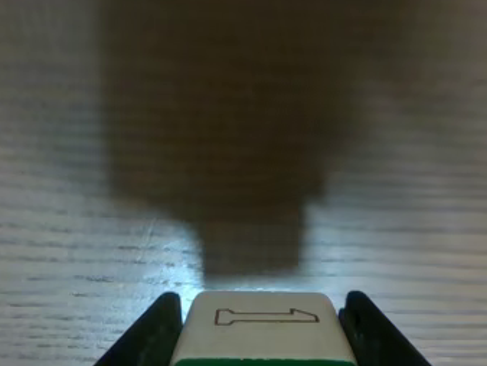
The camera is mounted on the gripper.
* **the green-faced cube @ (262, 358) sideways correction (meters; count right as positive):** +0.002
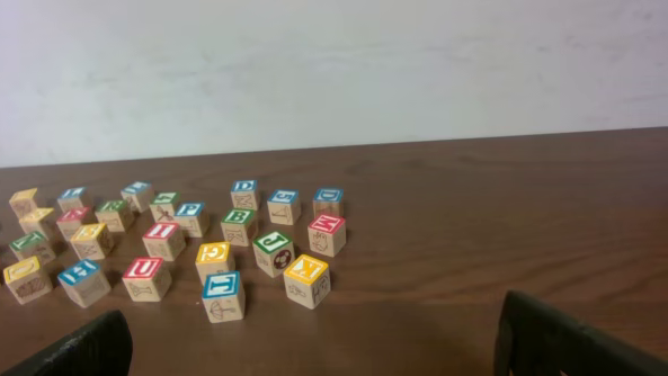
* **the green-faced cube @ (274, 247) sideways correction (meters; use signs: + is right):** -0.030
